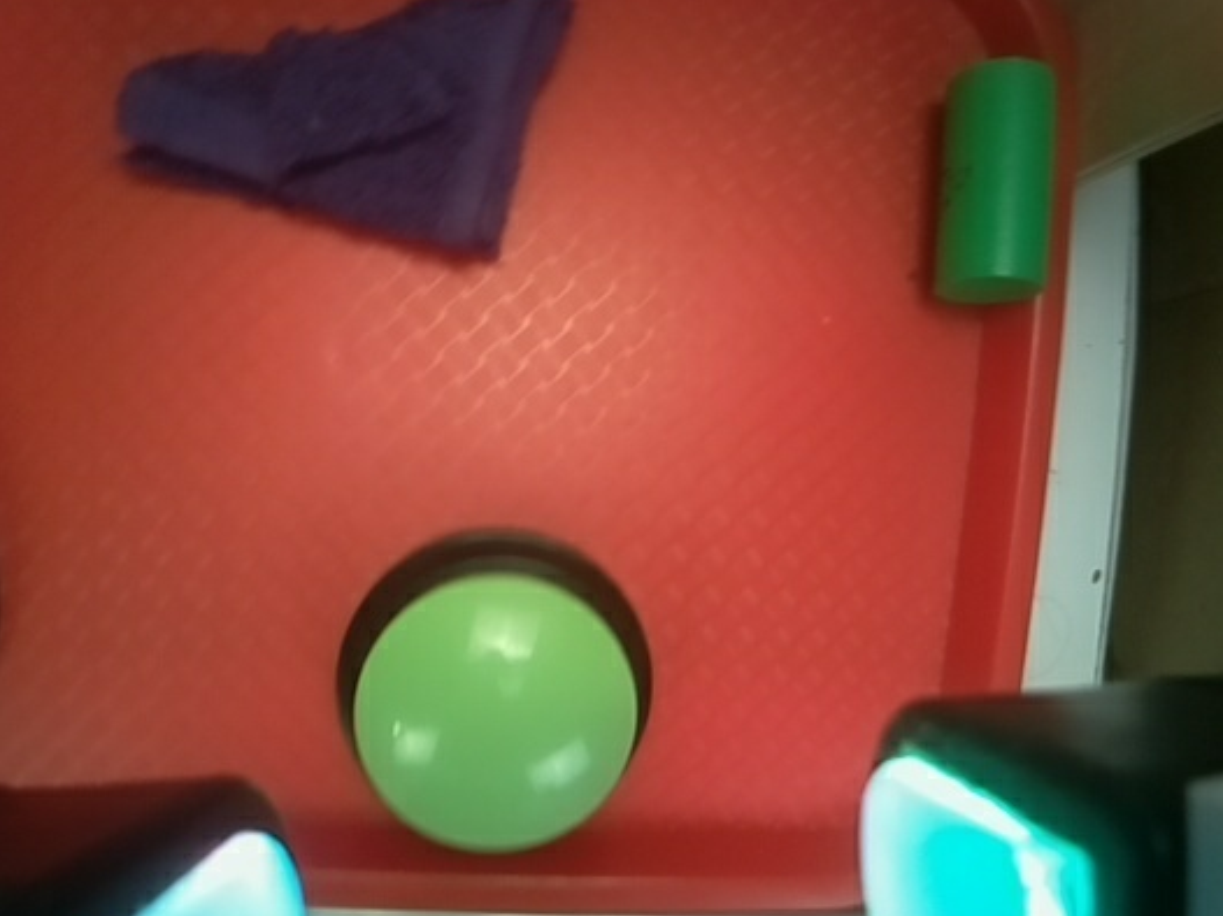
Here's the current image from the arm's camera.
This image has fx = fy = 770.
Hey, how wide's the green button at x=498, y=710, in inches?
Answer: 2.9 in
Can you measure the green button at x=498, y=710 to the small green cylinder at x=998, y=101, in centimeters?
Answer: Roughly 21.8 cm.
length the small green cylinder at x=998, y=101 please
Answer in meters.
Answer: Estimated 0.070 m.
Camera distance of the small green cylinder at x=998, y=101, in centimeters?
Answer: Somewhere near 20.6 cm.
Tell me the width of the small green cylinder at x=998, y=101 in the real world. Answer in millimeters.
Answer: I'd say 30 mm.
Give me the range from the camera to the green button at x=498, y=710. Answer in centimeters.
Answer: 19.2 cm from the camera.
